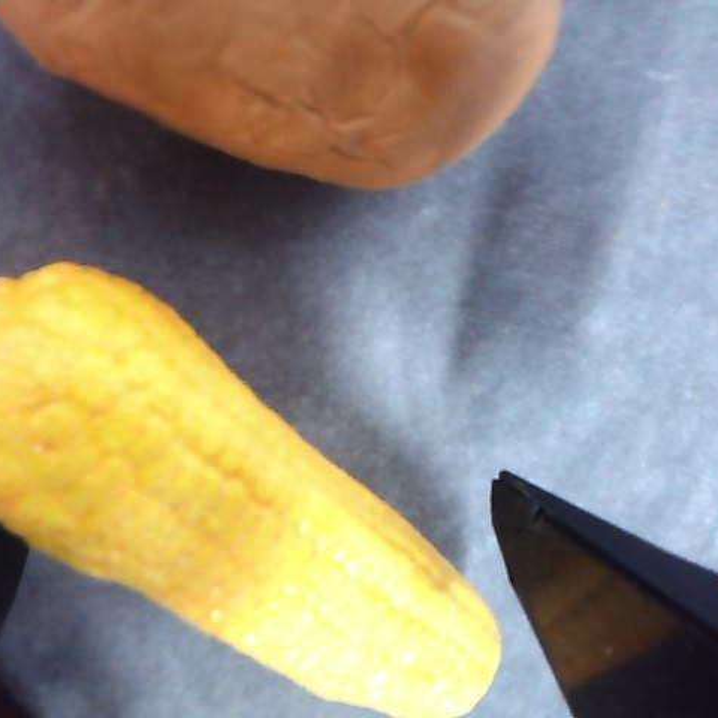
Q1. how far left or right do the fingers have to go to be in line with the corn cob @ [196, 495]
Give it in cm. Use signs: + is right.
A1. -1.1

